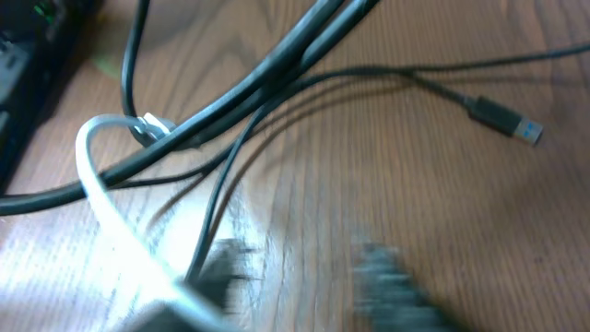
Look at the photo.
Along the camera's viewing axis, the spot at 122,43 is 285 millimetres out.
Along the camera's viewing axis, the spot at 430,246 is 160 millimetres out.
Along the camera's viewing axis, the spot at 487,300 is 145 millimetres out.
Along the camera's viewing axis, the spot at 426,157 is 184 millimetres out.
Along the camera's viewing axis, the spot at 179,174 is 207 millimetres out.
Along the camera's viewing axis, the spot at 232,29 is 268 millimetres out.
